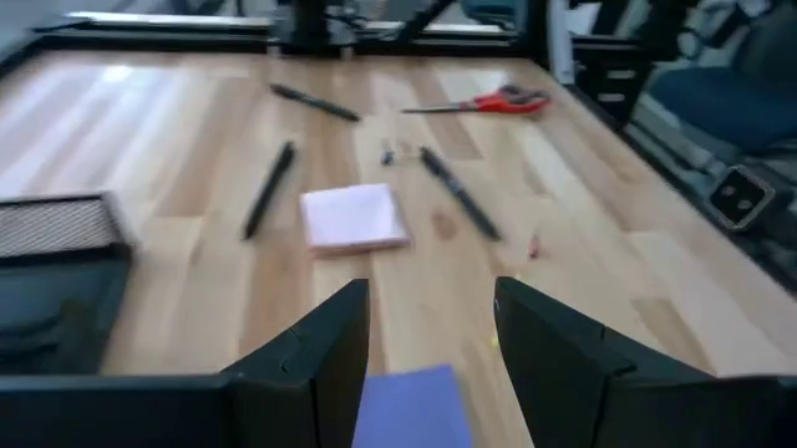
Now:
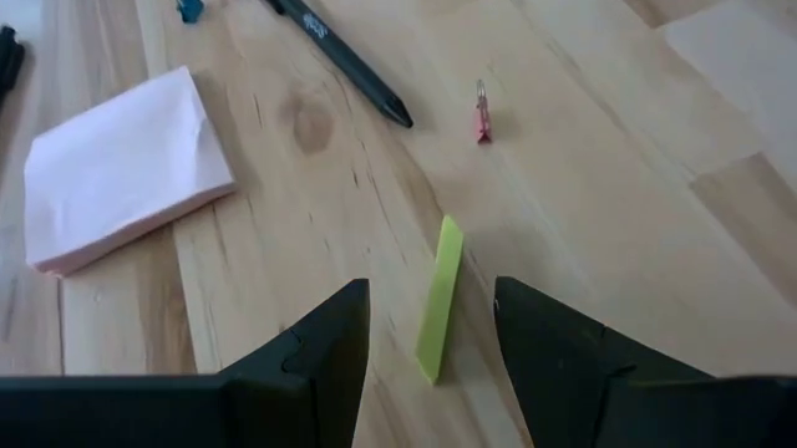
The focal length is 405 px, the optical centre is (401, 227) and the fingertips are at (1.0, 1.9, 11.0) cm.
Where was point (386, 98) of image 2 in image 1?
[486, 226]
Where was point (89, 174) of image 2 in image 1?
[335, 216]
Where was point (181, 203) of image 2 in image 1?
[381, 240]
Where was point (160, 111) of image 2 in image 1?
[372, 199]
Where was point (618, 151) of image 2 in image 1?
[599, 278]
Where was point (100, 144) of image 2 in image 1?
[340, 205]
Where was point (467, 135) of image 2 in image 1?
[524, 252]
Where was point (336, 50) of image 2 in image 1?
[464, 198]
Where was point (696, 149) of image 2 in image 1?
[637, 288]
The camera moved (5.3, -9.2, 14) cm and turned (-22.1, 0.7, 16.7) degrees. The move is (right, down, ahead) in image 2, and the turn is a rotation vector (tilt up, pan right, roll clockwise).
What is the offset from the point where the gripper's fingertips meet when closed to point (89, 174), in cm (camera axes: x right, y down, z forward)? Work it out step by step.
Match in image 1: (335, 216)
Lens distortion: small
Without the rotation = (335, 216) rotated by (22.1, -0.7, -16.7) degrees = (300, 75)
Shift in x = 300 - 89 = 211 px
Pixels from centre = 300 - 401 = -101 px
Depth = (focal length * move right - pixels from centre * move ahead) / shift = (405 * 5.3 - (-101) * 14) / 211 = (2146.5 - (-1414)) / 211 = 3560.5 / 211 = 16.9 cm
Right of the camera ≈ -13.2 cm
Down from the camera ≈ -2.2 cm
From the fingertips = (right, down, depth) - fingertips = (-13.2, -2.2, 16.9) - (1.0, 1.9, 11.0) = (-14.2, -4.1, 5.9) cm
Between the fingers? no
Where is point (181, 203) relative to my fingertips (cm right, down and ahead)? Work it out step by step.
Match in image 1: (381, 240)
Lens distortion: small
Without the rotation = (381, 240) rotated by (22.1, -0.7, -16.7) degrees = (356, 86)
Shift in x = 356 - 181 = 175 px
Pixels from centre = 356 - 401 = -45 px
Depth = (focal length * move right - pixels from centre * move ahead) / shift = (405 * 5.3 - (-45) * 14) / 175 = (2146.5 - (-630)) / 175 = 2776.5 / 175 = 15.9 cm
Right of the camera = (x - centre x) * depth / focal length = (181 - 401) * 15.9 / 405 = -8.6 cm
Down from the camera = (y - centre y) * depth / focal length = (203 - 227) * 15.9 / 405 = -0.9 cm
From the fingertips = (right, down, depth) - fingertips = (-8.6, -0.9, 15.9) - (1.0, 1.9, 11.0) = (-9.6, -2.8, 4.9) cm
Between the fingers? no
